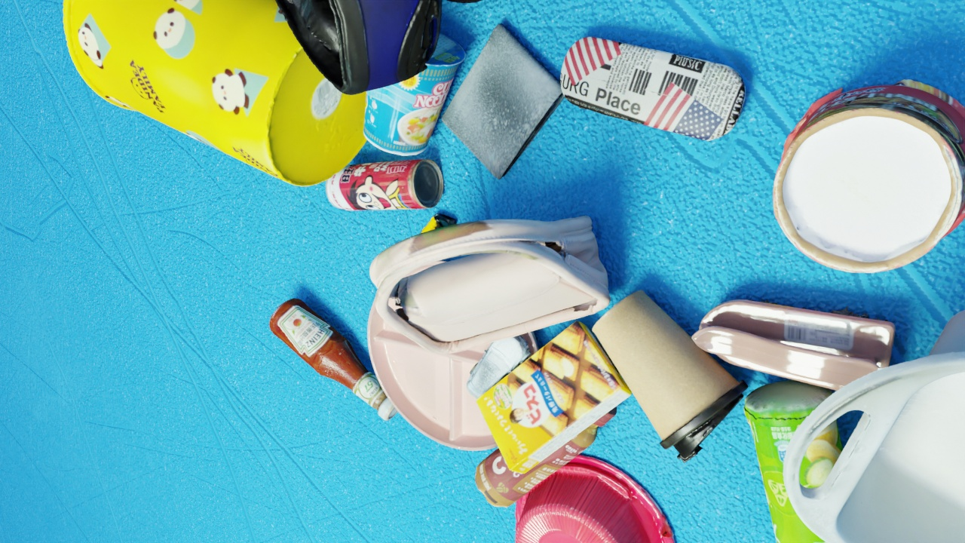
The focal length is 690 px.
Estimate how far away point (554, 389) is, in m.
0.671
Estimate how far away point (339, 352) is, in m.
0.863
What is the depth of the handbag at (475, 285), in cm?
60.6
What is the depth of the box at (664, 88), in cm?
59.5
